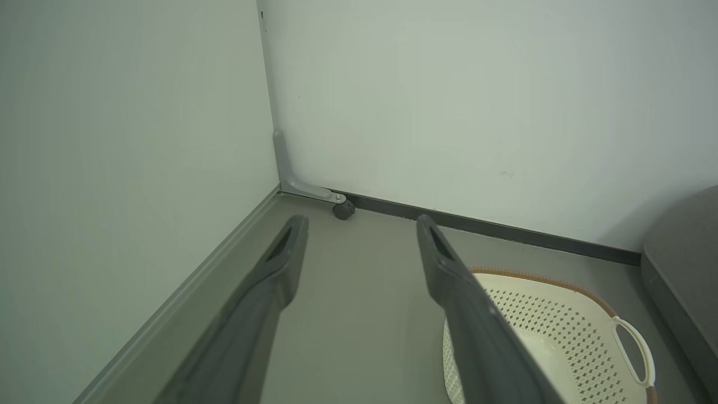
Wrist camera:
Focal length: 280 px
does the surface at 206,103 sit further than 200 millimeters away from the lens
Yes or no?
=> Yes
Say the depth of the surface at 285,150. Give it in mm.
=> The camera depth at the surface at 285,150 is 784 millimeters.
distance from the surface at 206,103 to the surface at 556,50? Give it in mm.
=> Between the surface at 206,103 and the surface at 556,50, the distance is 685 millimeters.
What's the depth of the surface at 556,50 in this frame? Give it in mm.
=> The surface at 556,50 lies at roughly 514 millimeters from the camera.
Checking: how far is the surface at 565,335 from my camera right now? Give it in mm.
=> The camera depth at the surface at 565,335 is 540 millimeters.
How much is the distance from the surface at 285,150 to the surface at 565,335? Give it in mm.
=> Measured point to point, the surface at 285,150 and the surface at 565,335 are 807 millimeters apart.
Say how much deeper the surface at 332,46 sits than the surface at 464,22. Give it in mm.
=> The distance from the camera to the surface at 332,46 exceeds that to the surface at 464,22 by 87 millimeters.
